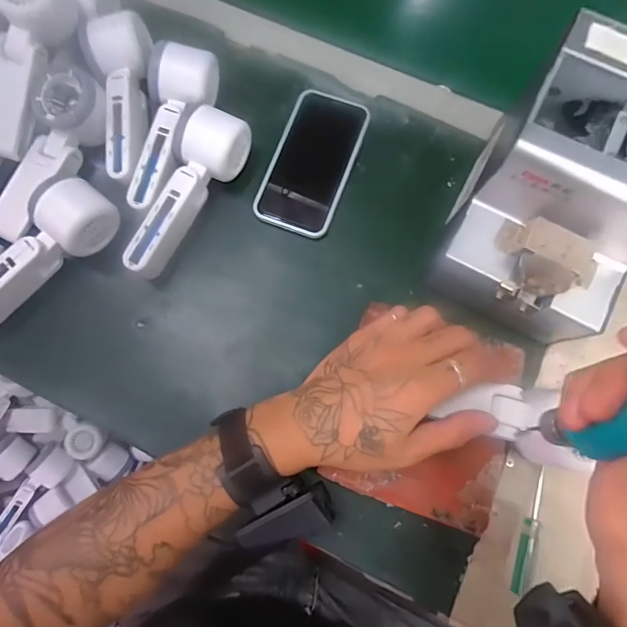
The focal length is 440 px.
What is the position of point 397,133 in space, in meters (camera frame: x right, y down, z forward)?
(0.081, -0.174, 0.418)

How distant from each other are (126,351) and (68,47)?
10.79 inches

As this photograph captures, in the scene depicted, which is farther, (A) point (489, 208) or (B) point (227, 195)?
(B) point (227, 195)

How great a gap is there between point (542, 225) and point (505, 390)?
12.1 centimetres

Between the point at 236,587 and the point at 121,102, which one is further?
the point at 236,587

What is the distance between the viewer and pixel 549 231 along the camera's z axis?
30.7 centimetres

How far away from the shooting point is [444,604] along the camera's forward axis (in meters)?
0.35

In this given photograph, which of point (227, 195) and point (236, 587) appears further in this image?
point (236, 587)

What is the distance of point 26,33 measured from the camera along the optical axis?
0.35 m

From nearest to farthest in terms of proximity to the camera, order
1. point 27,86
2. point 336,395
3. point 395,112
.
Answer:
1. point 336,395
2. point 27,86
3. point 395,112

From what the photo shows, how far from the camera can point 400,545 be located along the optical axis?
359mm

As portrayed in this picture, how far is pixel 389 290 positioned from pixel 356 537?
0.21m

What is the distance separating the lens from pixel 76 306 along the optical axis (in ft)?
1.21

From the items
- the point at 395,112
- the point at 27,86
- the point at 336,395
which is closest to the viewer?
the point at 336,395

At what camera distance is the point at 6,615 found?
0.27 m

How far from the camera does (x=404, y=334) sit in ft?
1.03

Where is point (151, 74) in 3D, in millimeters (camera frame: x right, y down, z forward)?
(-144, -213, 375)

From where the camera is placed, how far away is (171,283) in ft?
1.29

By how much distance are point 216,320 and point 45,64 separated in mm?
265

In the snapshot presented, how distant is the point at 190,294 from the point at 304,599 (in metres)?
0.34

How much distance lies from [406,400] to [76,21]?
1.405 feet

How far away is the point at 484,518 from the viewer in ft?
1.07

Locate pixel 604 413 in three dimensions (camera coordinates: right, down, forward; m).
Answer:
(0.134, 0.046, 0.208)
